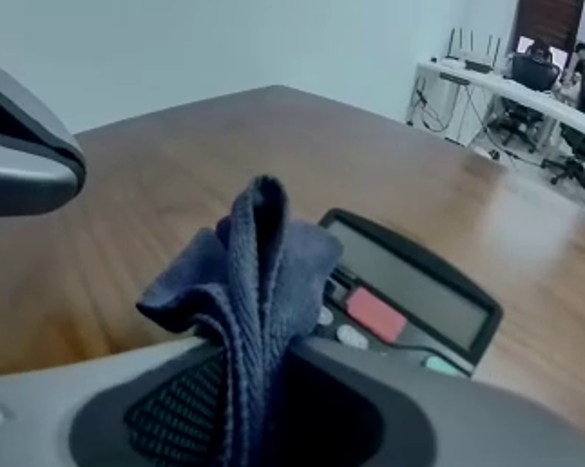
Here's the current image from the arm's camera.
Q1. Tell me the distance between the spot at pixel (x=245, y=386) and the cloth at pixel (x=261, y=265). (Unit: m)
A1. About 0.044 m.

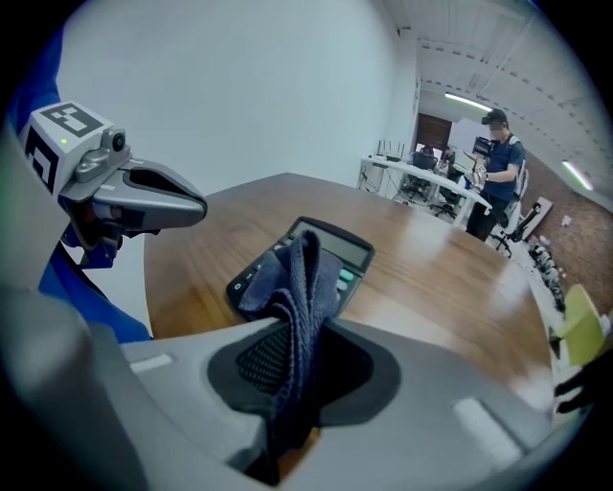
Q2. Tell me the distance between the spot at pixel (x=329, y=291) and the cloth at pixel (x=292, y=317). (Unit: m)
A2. About 0.037 m.

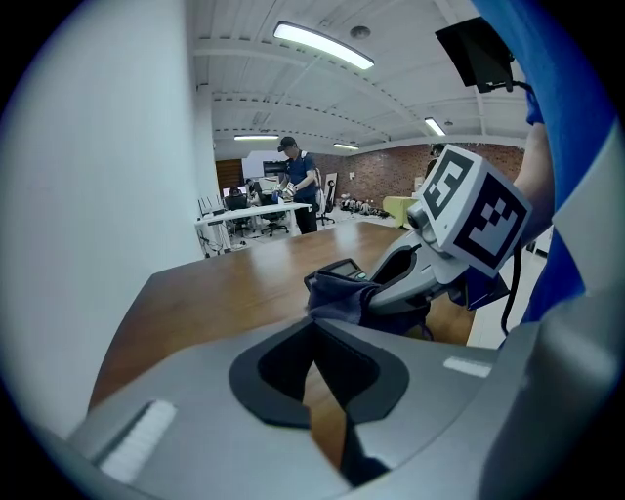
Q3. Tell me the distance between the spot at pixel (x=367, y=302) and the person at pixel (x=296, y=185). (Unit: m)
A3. About 1.872 m.

